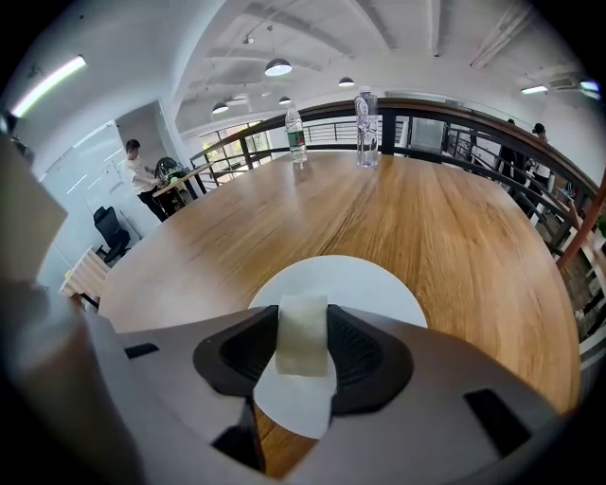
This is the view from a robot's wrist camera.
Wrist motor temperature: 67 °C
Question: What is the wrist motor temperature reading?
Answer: 67 °C

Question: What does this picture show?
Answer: A gripper holds a pale block above a white disc on a brown table, with two bottles further back and people in a bright, white-walled room beyond.

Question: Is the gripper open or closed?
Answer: It is closed on a pale block.

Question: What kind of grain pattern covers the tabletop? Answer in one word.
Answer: Wood

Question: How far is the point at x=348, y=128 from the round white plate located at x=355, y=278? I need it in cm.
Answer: The distance is about 608.2 cm.

